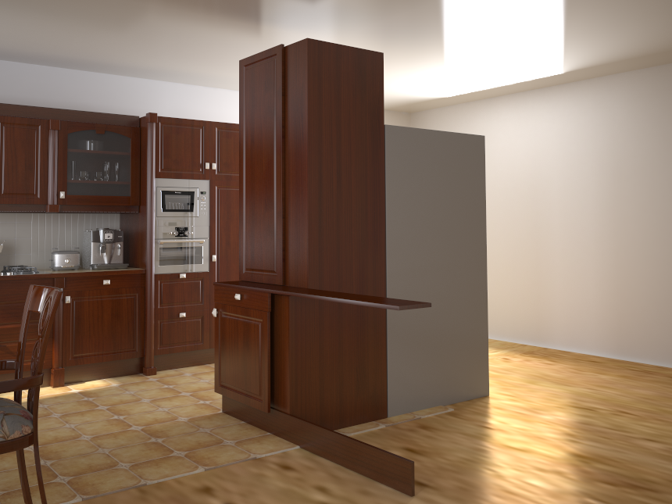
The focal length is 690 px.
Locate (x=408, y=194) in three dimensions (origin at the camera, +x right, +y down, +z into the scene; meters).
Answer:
(0.45, -0.36, 4.26)

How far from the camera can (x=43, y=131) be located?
5045mm

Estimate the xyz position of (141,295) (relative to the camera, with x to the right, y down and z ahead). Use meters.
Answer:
(-1.51, 0.34, 5.43)

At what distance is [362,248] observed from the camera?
404 centimetres

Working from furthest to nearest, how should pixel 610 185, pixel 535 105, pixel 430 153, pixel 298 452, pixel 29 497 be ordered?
1. pixel 535 105
2. pixel 610 185
3. pixel 430 153
4. pixel 298 452
5. pixel 29 497

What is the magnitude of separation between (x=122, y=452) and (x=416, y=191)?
2.22m

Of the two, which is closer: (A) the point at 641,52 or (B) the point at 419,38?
(B) the point at 419,38

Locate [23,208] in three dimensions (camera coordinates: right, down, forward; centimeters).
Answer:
(-226, -32, 501)

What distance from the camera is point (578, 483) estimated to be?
316 cm

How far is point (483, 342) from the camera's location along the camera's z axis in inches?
185

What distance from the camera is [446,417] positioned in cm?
422

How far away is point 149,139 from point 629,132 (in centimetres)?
399

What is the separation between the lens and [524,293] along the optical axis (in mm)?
6757

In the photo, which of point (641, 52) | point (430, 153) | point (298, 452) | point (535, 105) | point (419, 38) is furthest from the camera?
point (535, 105)

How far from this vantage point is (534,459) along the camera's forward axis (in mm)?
3473

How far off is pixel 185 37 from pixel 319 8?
112cm

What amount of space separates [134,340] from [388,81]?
3.10 meters

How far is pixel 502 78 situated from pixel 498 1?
7.20 ft

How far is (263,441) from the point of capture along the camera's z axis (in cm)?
375

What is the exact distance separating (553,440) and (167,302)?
3.13 metres

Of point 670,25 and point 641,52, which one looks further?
point 641,52

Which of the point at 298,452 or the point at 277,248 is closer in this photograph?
the point at 298,452

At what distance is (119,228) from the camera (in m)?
5.88
